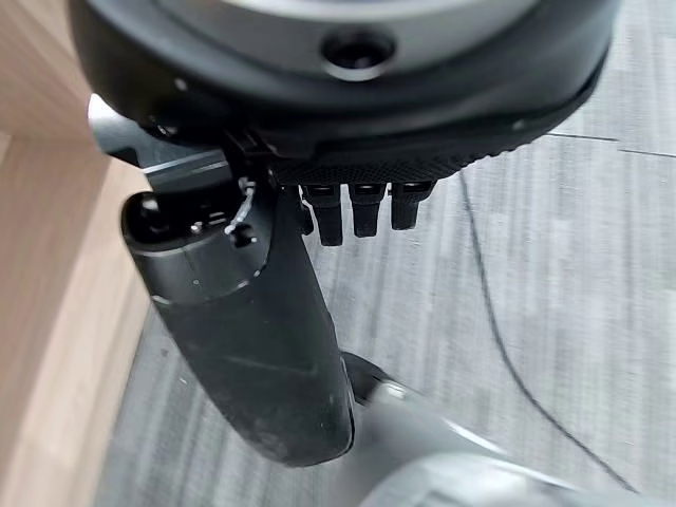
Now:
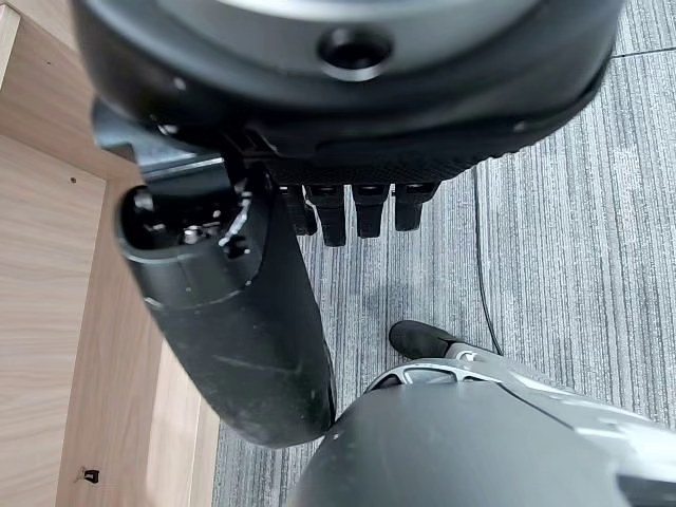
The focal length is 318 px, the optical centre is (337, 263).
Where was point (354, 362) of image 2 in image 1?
hidden
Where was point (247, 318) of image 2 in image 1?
on the gripper
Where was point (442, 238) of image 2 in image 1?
[387, 273]
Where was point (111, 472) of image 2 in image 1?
out of view
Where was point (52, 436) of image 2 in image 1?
out of view
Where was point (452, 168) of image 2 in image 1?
on the gripper
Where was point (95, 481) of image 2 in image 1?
out of view
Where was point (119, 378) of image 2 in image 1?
out of view
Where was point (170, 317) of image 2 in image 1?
on the gripper
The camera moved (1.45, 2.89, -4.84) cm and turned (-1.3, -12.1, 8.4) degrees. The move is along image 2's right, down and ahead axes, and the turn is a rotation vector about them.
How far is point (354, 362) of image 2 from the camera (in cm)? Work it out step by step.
In image 1: hidden, so can't triangulate
Depth by eye ≈ 58.1 cm
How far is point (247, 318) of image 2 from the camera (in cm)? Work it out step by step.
In image 1: it moves with the camera, so can't triangulate
Depth by eye ≈ 6.5 cm
